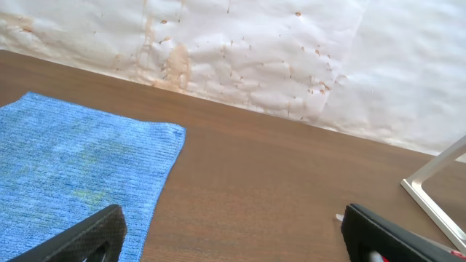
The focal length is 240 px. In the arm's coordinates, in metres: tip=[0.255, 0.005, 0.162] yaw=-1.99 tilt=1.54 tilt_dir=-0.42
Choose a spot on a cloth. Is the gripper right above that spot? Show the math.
Cloth: pixel (88, 159)
Going straight down, the gripper lands: below the image
Gap right in the image ≈ -0.177 m
Gap up in the image ≈ 0.197 m
Image right, in the arm's axes = (cos(yaw), sin(yaw)) = (cos(-1.99), sin(-1.99)) = (-0.407, -0.913)
Image up, in the arm's axes = (-sin(yaw), cos(yaw)) = (0.913, -0.407)
Move = gap right × image right + gap up × image up = -0.177 × (-0.407, -0.913) + 0.197 × (0.913, -0.407) = (0.252, 0.081) m
New position = tip + move = (0.255, 0.005) + (0.252, 0.081) = (0.507, 0.086) m
Length of the move = √(0.252² + 0.081²) = 0.265 m
Lined up (within 0.02 m)? 0.265 ≥ 0.02, so no
